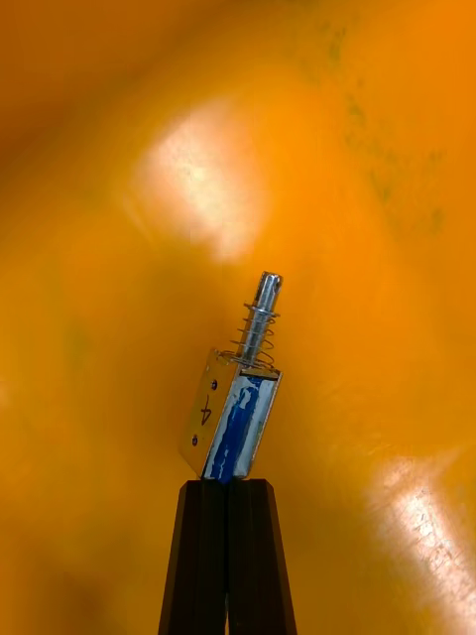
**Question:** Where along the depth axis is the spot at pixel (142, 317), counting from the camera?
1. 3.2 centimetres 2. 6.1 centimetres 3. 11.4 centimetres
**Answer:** 3

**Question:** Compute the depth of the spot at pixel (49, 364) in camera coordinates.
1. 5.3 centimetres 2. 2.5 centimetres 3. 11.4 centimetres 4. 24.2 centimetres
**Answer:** 3

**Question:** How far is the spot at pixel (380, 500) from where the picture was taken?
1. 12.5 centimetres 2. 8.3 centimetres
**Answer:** 1

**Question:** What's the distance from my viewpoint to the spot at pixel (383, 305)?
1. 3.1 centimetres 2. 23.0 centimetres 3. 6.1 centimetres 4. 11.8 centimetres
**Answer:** 4

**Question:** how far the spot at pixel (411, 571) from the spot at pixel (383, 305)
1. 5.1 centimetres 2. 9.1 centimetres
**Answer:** 2

